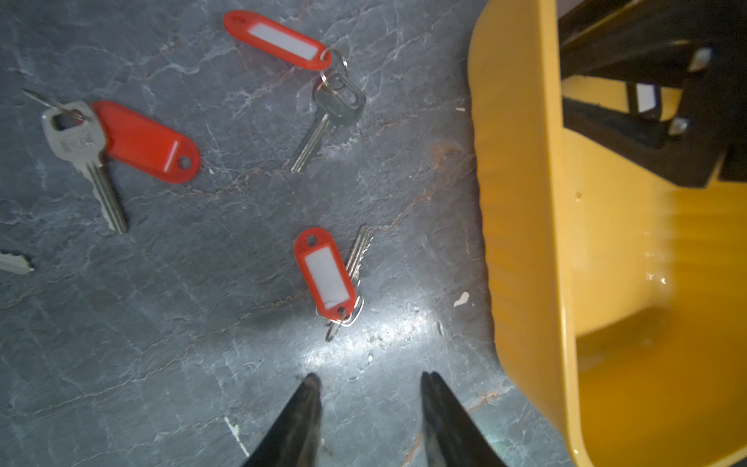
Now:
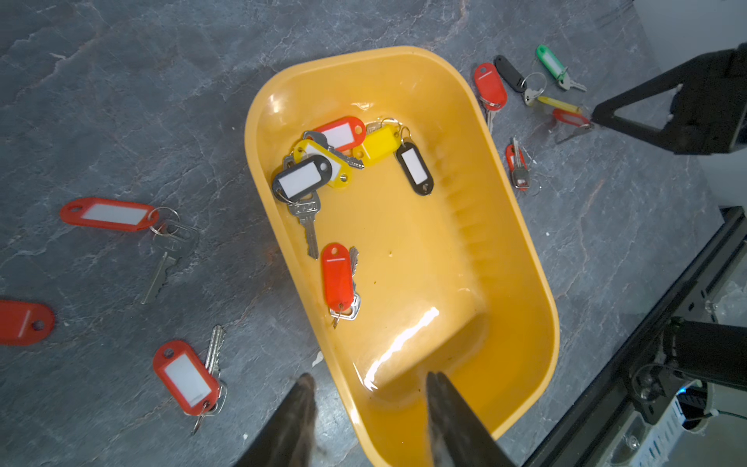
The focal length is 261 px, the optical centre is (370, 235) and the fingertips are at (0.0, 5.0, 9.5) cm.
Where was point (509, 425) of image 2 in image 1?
out of view
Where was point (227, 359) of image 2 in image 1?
[368, 267]
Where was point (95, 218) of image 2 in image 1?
[262, 38]
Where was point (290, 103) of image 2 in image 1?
out of view
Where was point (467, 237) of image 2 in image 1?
[676, 205]
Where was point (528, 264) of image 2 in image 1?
out of view
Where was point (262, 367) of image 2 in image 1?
[402, 289]
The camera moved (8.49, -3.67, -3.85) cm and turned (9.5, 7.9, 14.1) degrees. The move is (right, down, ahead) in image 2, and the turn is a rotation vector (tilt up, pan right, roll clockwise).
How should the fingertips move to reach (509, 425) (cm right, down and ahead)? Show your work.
Same point in image 1: out of view, so can't triangulate
Depth ≈ 17.1 cm
Right of the camera ≈ 9.1 cm
Down from the camera ≈ 11.7 cm
From the fingertips = (right, down, depth) - fingertips = (9.1, 11.7, 17.1) - (0.0, 5.0, 9.5) = (9.1, 6.7, 7.6) cm
If I closed now, would that point be between the fingertips? no
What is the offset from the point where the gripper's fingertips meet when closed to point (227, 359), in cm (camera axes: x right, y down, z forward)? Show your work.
Same point in image 1: (368, 267)
Lens distortion: small
Without the rotation = (368, 267) rotated by (-9.5, -7.9, -14.1) degrees = (345, 316)
Disparity in x = 345 - 227 = 118 px
Pixels from centre = 345 - 370 = -25 px
Depth = (focal length * move right - pixels from centre * move ahead) / disparity = (261 * 8.49 - (-25) * (-3.85)) / 118 = (2215.89 - 96.25) / 118 = 2119.64 / 118 = 18.0 cm
Right of the camera ≈ -9.9 cm
Down from the camera ≈ 8.0 cm
From the fingertips = (right, down, depth) - fingertips = (-9.9, 8.0, 18.0) - (0.0, 5.0, 9.5) = (-9.9, 3.0, 8.5) cm
If I closed now, would that point be between the fingertips? no
